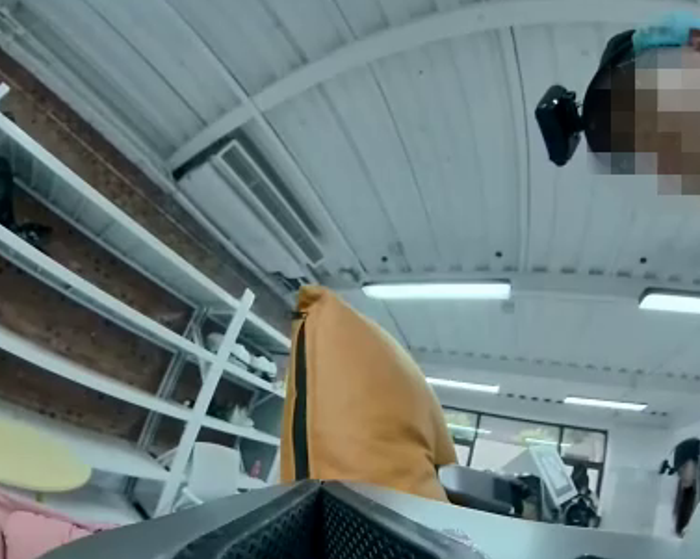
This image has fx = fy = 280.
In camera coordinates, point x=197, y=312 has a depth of 215.1 cm.
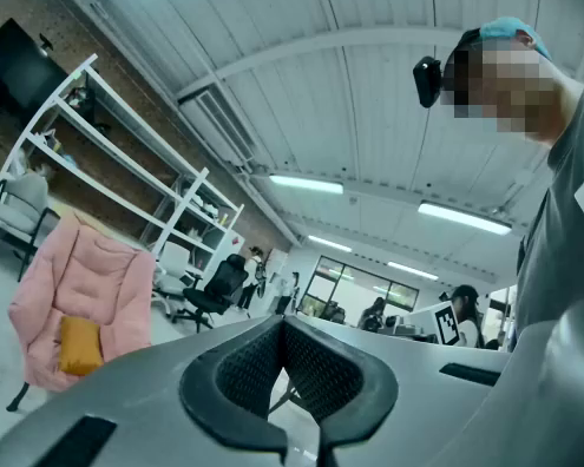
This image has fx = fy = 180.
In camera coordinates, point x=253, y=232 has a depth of 452.2 cm.
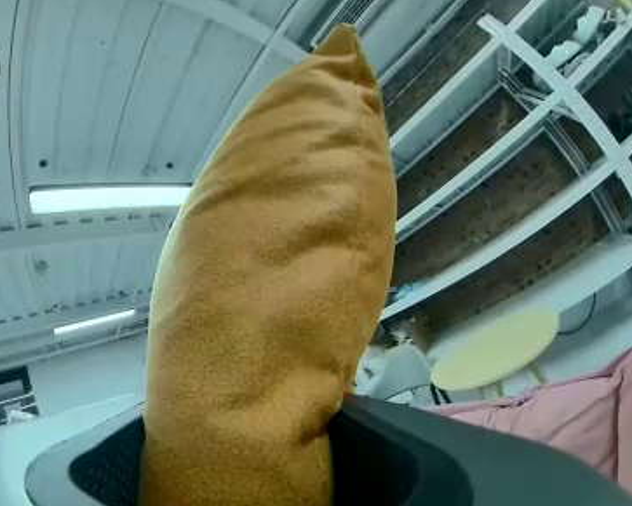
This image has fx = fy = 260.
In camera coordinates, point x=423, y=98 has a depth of 195.6 cm.
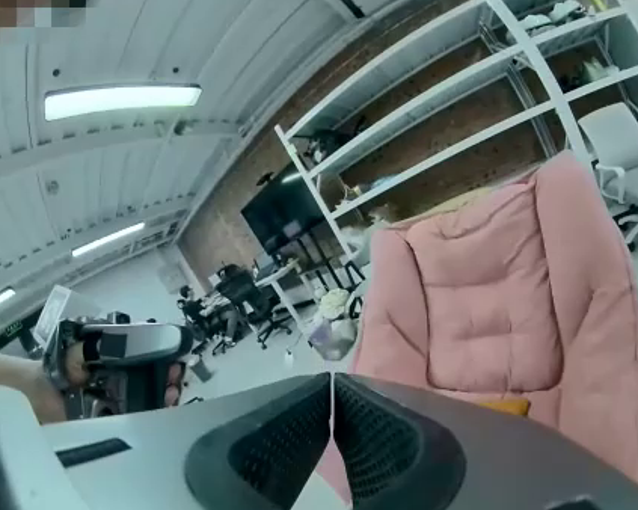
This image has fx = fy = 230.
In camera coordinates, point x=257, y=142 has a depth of 288.1 cm.
